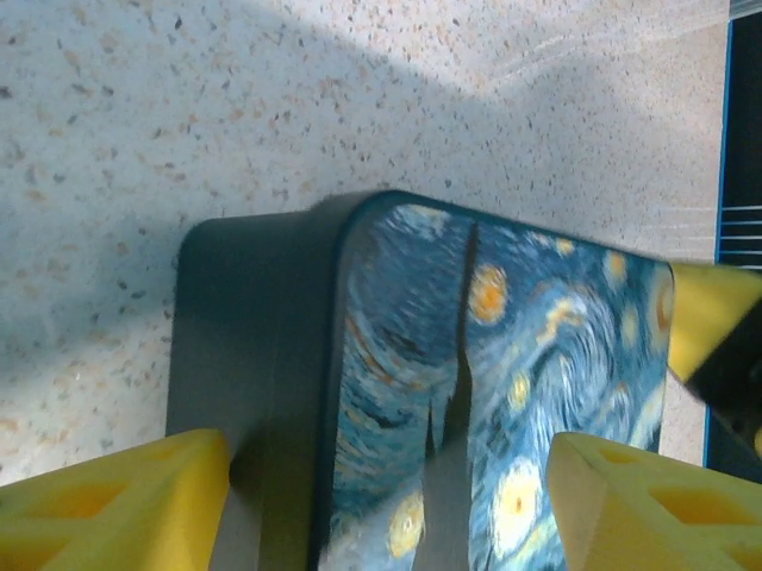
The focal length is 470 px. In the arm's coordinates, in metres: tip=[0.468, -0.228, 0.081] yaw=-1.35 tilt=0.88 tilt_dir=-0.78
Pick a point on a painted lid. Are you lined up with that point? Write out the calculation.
Painted lid: at (524, 357)
Going straight down, the gripper lands at: (387, 454)
Error right in the image: about 0.034 m
Error up in the image: about 0.017 m
Image right, in the arm's axes = (cos(yaw), sin(yaw)) = (cos(-1.35), sin(-1.35)) = (0.219, -0.976)
Image up, in the arm's axes = (-sin(yaw), cos(yaw)) = (0.976, 0.219)
Move = error right * image right + error up * image up = 0.034 * (0.219, -0.976) + 0.017 * (0.976, 0.219) = (0.024, -0.029) m
Goal = tip + move = (0.468, -0.228) + (0.024, -0.029) = (0.492, -0.257) m
Length of the move = sqrt(0.024^2 + (-0.029)^2) = 0.038 m
Lined up (within 0.02 m)? 0.038 >= 0.02, so no
